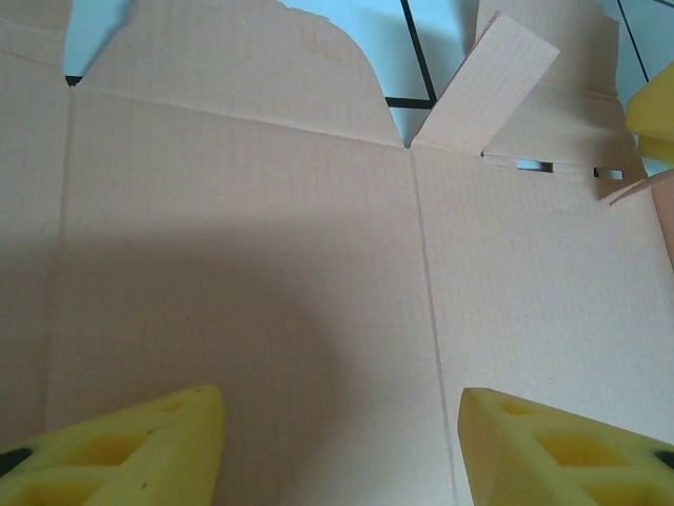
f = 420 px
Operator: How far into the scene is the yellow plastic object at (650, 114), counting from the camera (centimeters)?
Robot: 16.7
